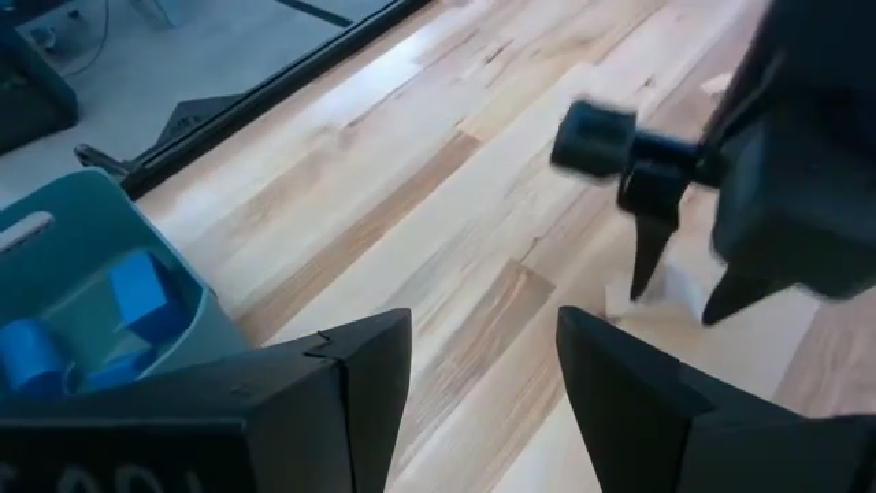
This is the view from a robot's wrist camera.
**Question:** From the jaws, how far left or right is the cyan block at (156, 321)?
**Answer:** 21.0 centimetres to the left or so.

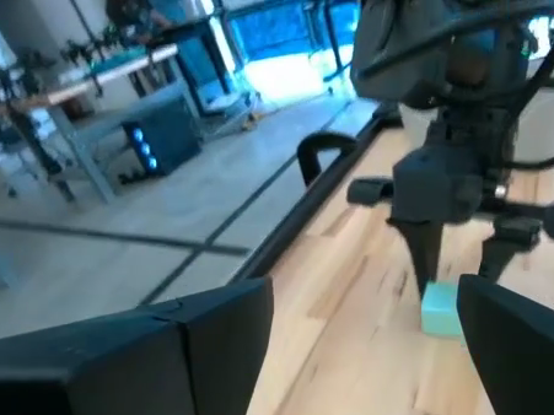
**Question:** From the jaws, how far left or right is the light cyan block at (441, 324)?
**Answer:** 7.5 centimetres to the right or so.

